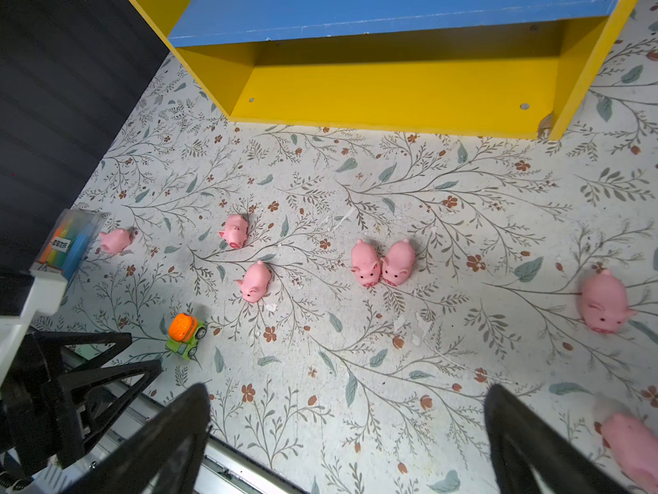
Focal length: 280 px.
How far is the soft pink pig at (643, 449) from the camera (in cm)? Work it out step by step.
Actual span ≈ 3.3 cm
Opposite edges: (623, 472), (655, 437)
Apparent span = √((655 − 623)² + (472 − 437)²) = 47 px
Distance from the camera = focal length × actual span / apparent span = 280 × 3.3 / 47 = 19.7 cm
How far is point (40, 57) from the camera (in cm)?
53.2
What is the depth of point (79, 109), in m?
0.597
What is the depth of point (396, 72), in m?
0.416
